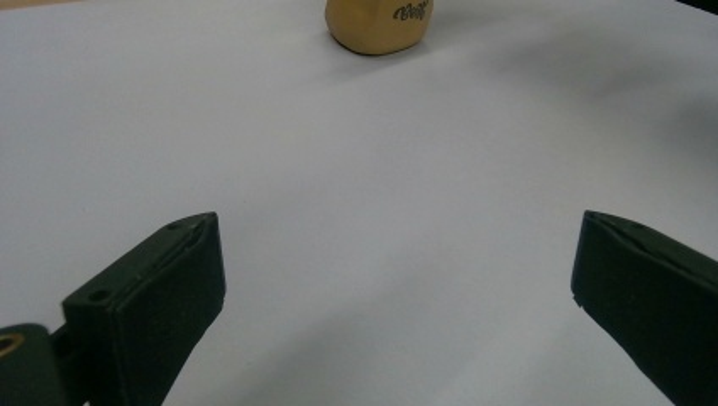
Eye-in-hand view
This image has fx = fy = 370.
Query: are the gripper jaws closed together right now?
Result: No, they're apart.
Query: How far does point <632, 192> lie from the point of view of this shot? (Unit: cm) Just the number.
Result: 21.3
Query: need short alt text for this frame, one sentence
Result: Open dark gripper jaws over a pale surface, with a tan object with dark markings partly visible at the top edge.
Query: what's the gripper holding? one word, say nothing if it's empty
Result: Nothing
